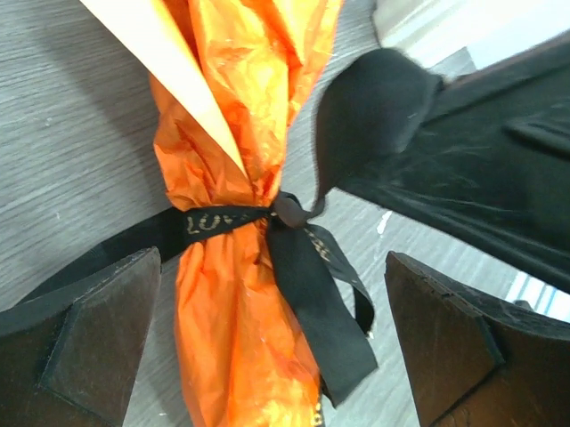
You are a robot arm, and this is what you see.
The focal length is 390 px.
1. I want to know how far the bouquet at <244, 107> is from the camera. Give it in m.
0.160 m.
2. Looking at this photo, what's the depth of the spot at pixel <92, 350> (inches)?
3.7 in.
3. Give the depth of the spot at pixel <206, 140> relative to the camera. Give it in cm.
17.2 cm.
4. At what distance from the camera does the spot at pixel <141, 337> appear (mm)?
129 mm.
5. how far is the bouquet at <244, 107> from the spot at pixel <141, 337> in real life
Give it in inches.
3.8 in.
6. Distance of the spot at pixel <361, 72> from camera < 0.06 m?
No.
